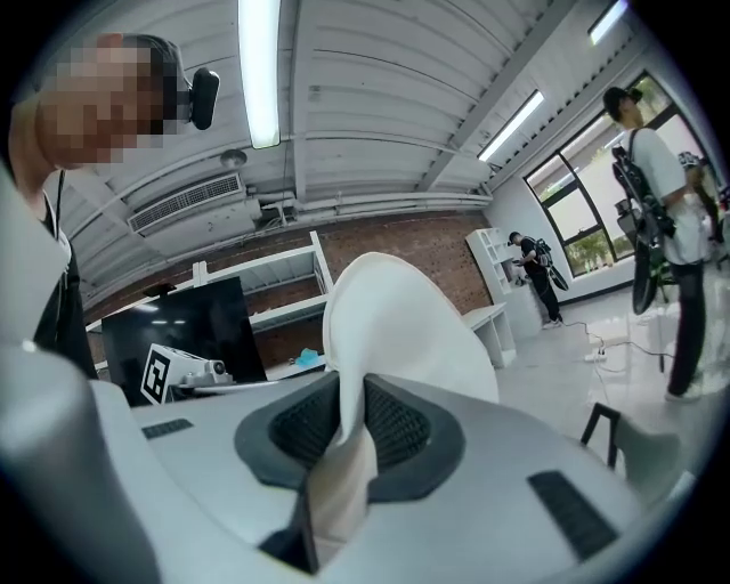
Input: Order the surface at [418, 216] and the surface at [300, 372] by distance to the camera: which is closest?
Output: surface at [300, 372]
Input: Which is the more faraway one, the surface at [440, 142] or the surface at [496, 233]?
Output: surface at [496, 233]
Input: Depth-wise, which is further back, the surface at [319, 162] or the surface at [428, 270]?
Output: surface at [428, 270]
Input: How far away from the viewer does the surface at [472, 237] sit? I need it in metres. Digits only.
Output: 2.43
